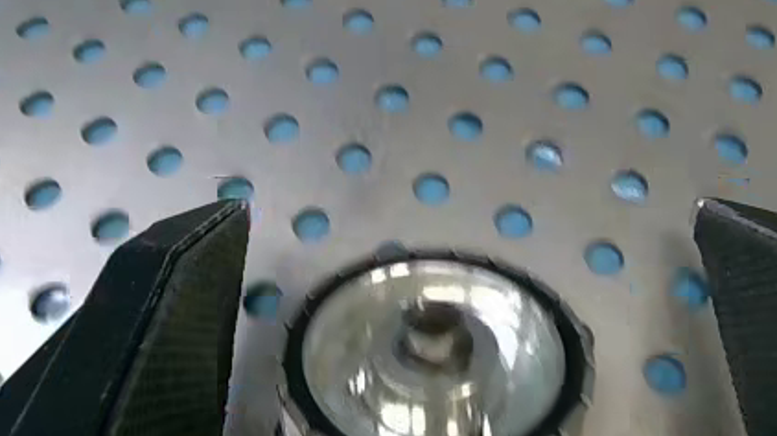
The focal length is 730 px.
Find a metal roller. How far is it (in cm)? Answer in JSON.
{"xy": [437, 387], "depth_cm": 8.1}
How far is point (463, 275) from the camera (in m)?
0.09
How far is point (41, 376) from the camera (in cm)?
6.5
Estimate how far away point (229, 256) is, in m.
0.10
